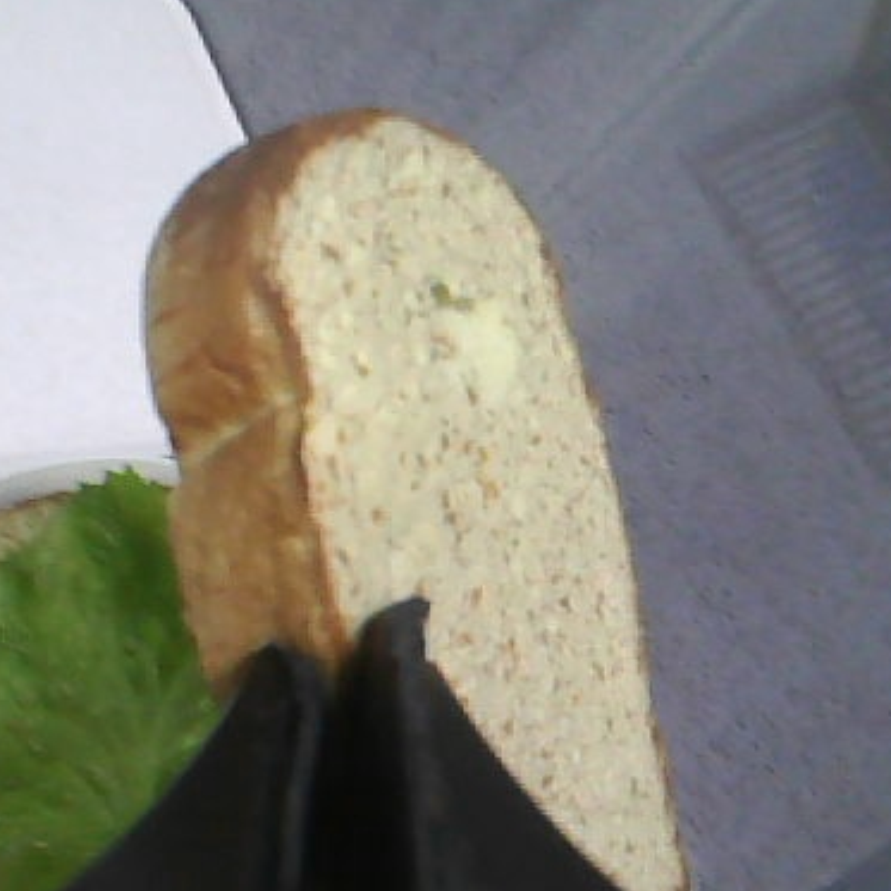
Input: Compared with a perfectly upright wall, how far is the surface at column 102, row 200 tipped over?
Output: 89 deg
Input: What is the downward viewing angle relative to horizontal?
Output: 40 deg
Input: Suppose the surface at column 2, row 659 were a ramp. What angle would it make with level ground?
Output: 20 deg
